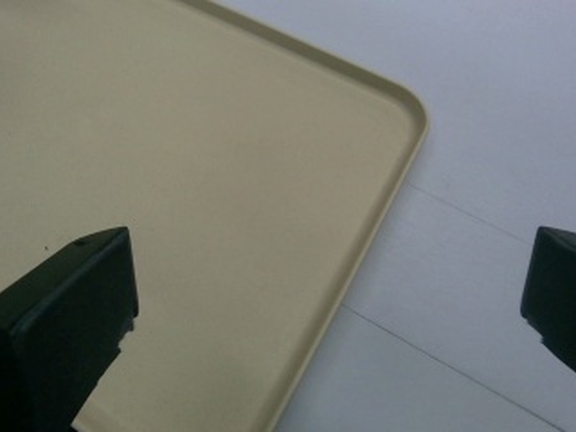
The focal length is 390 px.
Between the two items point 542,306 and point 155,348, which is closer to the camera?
point 542,306

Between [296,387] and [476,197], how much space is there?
0.548ft

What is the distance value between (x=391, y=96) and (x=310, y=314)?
0.170 m

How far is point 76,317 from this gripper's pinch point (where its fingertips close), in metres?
0.065

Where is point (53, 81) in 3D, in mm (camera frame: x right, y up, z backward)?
(-162, 93, -270)

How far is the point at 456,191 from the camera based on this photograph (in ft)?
0.842

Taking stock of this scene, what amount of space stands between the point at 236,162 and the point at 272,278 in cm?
8.1

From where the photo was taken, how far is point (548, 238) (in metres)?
0.081

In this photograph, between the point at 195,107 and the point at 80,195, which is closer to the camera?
the point at 80,195

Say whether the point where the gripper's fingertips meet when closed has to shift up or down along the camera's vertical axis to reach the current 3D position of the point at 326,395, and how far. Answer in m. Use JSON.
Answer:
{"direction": "down", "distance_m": 0.081}

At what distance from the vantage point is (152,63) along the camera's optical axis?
11.29 inches

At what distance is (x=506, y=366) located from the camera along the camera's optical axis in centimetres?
20.6

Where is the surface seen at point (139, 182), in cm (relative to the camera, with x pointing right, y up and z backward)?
(-9.0, 2.0, -23.8)

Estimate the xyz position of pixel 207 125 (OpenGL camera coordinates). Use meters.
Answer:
(-0.054, 0.061, -0.264)

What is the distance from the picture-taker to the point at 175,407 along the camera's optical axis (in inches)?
7.13

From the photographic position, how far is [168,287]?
20.8cm

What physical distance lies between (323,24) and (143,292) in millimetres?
251

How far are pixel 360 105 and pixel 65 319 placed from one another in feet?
0.831

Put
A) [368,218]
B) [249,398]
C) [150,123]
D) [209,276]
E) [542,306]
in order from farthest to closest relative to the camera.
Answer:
[150,123], [368,218], [209,276], [249,398], [542,306]

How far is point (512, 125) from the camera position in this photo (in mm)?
286

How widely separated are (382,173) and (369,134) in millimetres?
33

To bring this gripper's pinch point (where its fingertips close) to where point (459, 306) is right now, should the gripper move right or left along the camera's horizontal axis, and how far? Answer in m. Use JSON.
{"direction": "right", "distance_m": 0.087}

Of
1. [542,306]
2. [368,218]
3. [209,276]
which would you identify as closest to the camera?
[542,306]

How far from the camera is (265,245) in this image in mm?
226

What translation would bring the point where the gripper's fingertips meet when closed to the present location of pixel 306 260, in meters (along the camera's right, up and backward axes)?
(0.001, -0.019, -0.112)

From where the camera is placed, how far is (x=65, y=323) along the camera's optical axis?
6.7 centimetres

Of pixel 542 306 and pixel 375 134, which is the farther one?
pixel 375 134
